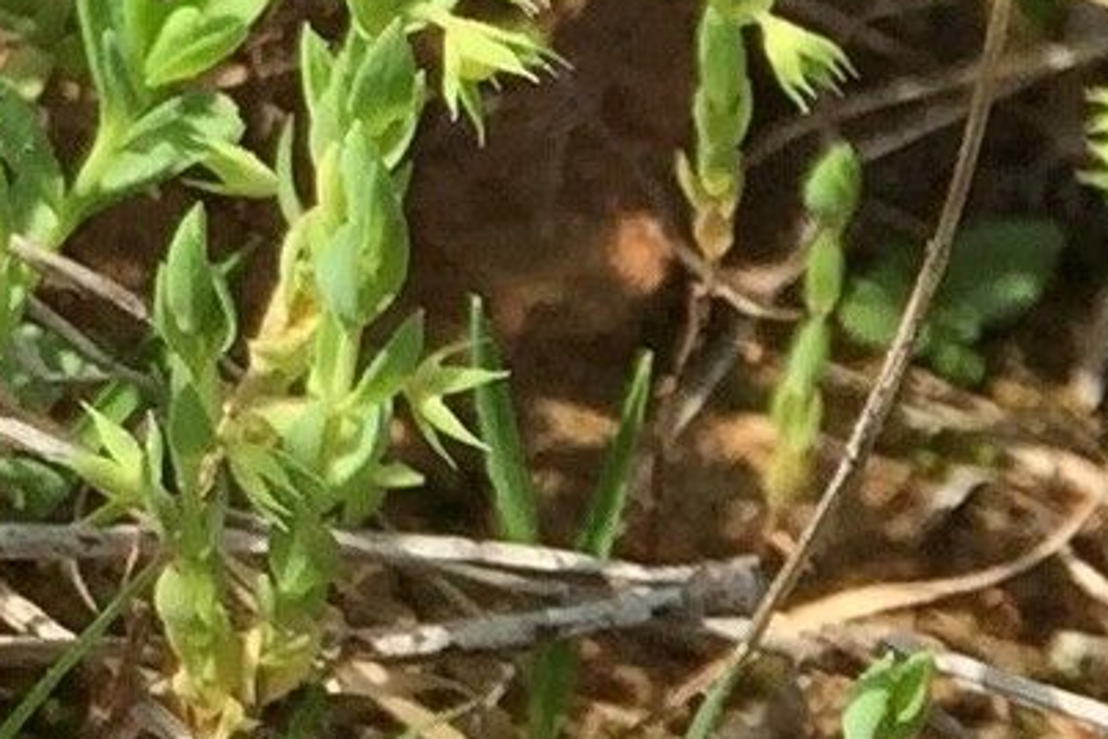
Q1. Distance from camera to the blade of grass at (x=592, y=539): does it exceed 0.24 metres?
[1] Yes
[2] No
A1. 1

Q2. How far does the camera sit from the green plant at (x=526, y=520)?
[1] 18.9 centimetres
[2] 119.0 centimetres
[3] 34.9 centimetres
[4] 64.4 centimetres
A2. 3

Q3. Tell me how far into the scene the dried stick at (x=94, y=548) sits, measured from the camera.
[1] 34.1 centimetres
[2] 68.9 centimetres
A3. 1

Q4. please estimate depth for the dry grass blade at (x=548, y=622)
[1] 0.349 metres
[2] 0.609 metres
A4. 1

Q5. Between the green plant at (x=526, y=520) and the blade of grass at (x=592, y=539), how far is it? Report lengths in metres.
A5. 0.007 metres.

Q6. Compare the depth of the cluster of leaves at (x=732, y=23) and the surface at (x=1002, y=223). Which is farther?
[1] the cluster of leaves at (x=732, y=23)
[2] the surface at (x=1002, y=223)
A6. 2

